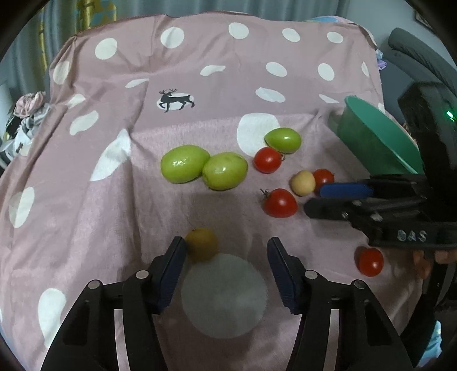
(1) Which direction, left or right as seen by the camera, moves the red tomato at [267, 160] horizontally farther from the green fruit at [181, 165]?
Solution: right
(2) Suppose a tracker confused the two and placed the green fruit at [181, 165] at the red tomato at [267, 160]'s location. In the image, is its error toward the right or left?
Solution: right
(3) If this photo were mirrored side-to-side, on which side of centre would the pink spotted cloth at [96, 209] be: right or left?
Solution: right
